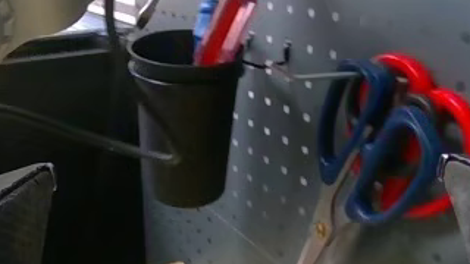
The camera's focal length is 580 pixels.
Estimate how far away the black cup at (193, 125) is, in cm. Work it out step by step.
Physical size ≈ 13.0 cm
Endpoints: (181, 30), (204, 204)
Apparent size = √((204 − 181)² + (204 − 30)²) = 176 px
Distance = focal length × physical size ÷ apparent size = 580 × 13.0 ÷ 176 = 42.8 cm
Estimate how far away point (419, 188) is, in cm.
29.7
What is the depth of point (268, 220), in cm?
46.8
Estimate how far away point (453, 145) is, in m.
0.28
